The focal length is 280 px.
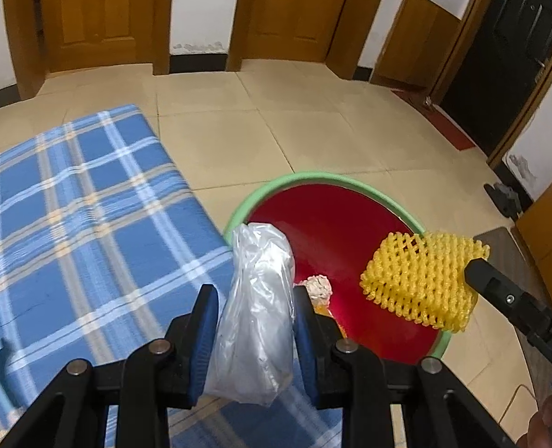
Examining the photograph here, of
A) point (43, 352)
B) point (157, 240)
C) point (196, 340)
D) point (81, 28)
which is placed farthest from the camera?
point (81, 28)

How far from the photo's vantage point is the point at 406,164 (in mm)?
1395

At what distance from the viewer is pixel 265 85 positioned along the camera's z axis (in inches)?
61.30

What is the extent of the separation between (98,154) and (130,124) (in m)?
0.058

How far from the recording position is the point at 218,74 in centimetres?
153.3

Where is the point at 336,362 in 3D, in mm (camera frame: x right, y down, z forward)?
(18, 40, 74)

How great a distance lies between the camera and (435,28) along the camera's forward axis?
1647 millimetres

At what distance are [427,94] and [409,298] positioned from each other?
107.74 inches

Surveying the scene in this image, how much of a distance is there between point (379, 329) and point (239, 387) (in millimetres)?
337

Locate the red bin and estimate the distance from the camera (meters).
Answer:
(334, 229), 0.384 meters

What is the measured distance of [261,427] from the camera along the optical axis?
0.140 m

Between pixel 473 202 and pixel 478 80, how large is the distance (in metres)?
1.386

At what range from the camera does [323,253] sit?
435 millimetres

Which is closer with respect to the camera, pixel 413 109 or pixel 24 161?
pixel 24 161

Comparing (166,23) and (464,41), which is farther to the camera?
(464,41)

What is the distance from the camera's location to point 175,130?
3.733ft

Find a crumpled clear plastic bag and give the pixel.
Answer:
(256, 317)

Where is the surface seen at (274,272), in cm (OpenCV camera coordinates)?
(0.0, 1.8, 10.7)

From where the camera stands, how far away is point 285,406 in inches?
5.94

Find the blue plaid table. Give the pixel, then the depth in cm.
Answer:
[67,229], 18.6 cm
